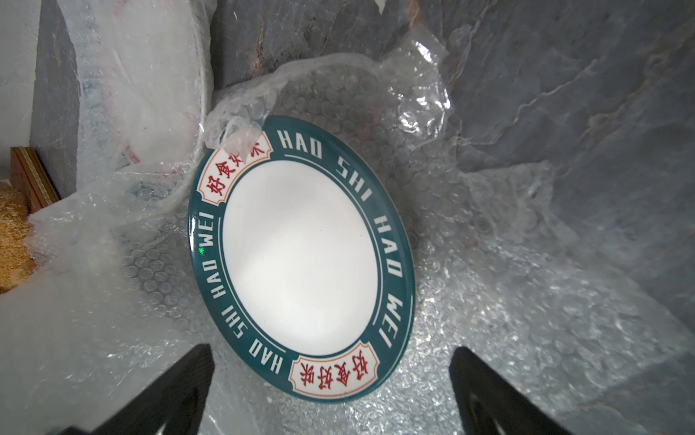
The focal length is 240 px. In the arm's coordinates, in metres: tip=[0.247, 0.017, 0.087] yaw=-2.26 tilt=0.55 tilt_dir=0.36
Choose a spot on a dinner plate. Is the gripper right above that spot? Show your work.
Dinner plate: pixel (300, 248)
Going straight down, the gripper lands at: (388, 286)
Error right in the picture ~ -0.073 m
Error up in the picture ~ 0.008 m
Picture right, in the arm's axes = (cos(yaw), sin(yaw)) = (cos(-2.26), sin(-2.26)) = (-0.636, -0.772)
Picture up, in the arm's axes = (-sin(yaw), cos(yaw)) = (0.772, -0.636)
Move = error right * picture right + error up * picture up = -0.073 * (-0.636, -0.772) + 0.008 * (0.772, -0.636) = (0.053, 0.051) m
Target = tip + move = (0.247, 0.017) + (0.053, 0.051) = (0.300, 0.068) m
Length of the move = sqrt(0.053**2 + 0.051**2) = 0.074 m
Lined up (within 0.02 m)? 0.074 >= 0.02, so no
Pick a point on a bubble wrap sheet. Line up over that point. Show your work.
Bubble wrap sheet: pixel (522, 295)
Going straight down, the gripper lands at: (388, 286)
Error right in the picture ~ 0.069 m
Error up in the picture ~ 0.005 m (measured in the arm's xy plane; from this camera angle, the point appears below the landing spot)
Picture right, in the arm's axes = (cos(yaw), sin(yaw)) = (cos(-2.26), sin(-2.26)) = (-0.636, -0.772)
Picture up, in the arm's axes = (-sin(yaw), cos(yaw)) = (0.772, -0.636)
Move = error right * picture right + error up * picture up = 0.069 * (-0.636, -0.772) + 0.005 * (0.772, -0.636) = (-0.040, -0.056) m
Target = tip + move = (0.247, 0.017) + (-0.040, -0.056) = (0.207, -0.039) m
Length of the move = sqrt((-0.040)**2 + (-0.056)**2) = 0.069 m
Lined up before moving (within 0.02 m)? 0.069 >= 0.02, so no
